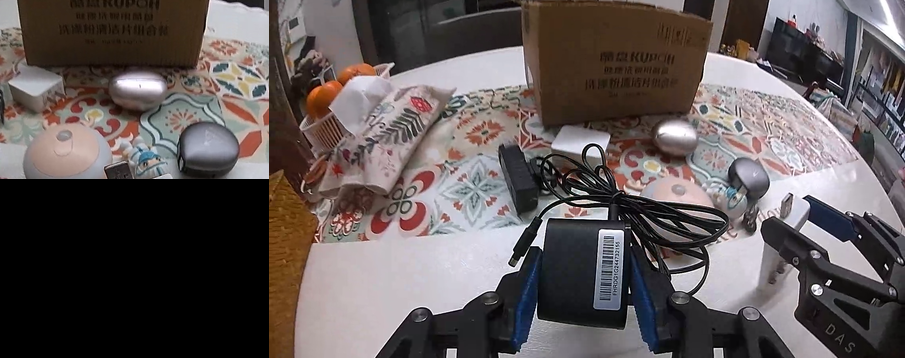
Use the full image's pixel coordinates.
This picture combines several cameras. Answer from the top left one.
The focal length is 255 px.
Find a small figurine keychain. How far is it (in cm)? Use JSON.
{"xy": [145, 161], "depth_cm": 18.4}
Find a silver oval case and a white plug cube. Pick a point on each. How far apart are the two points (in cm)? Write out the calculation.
Silver oval case: at (137, 92), depth ≈ 24.8 cm
White plug cube: at (36, 88), depth ≈ 25.1 cm
Gap in the image plane ≈ 10.5 cm
Depth gap = 25.1 - 24.8 = 0.3 cm
Distance = sqrt(gap in the image plane^2 + depth gap^2) = sqrt(10.5^2 + 0.3^2) = 10.5 cm
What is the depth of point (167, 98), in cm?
28.2
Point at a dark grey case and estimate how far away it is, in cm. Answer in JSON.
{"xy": [207, 149], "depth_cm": 19.3}
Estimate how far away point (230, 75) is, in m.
0.33
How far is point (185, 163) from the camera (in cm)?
19.0
